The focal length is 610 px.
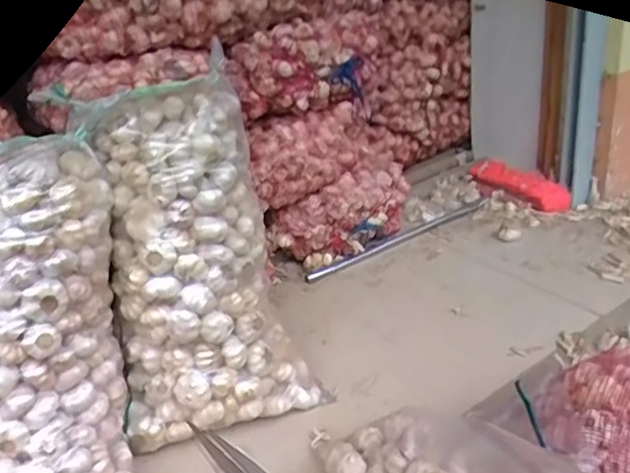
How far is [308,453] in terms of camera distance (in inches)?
39.13

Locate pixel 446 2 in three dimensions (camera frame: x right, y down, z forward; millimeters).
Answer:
(380, -678, 1758)

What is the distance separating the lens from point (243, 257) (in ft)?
3.320

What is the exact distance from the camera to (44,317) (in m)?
0.840

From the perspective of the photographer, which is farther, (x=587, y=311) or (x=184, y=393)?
(x=587, y=311)

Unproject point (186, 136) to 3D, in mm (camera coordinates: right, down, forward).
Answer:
(-200, -155, 942)

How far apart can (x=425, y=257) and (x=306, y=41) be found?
0.589 metres

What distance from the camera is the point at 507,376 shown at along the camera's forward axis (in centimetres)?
114.7

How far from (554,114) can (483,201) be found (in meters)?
0.312

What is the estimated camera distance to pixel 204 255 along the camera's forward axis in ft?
3.160

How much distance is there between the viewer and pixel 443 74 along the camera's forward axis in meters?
1.766

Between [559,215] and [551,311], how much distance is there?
1.404ft

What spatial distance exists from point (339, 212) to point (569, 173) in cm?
64.5

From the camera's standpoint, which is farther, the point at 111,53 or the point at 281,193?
the point at 281,193

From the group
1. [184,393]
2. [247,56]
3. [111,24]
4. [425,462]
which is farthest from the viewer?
[247,56]

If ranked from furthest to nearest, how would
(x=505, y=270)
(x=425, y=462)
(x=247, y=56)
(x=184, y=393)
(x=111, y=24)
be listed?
(x=505, y=270) > (x=247, y=56) > (x=111, y=24) > (x=184, y=393) > (x=425, y=462)

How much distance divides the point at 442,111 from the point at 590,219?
541 mm

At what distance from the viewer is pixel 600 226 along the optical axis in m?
1.566

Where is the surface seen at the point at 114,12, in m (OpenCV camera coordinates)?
(-0.357, -0.397, 1.079)

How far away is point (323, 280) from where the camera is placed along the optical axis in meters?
1.427

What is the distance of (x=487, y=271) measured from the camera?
1.420 meters

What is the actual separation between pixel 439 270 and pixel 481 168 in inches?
20.60

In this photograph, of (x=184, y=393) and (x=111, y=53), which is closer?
(x=184, y=393)
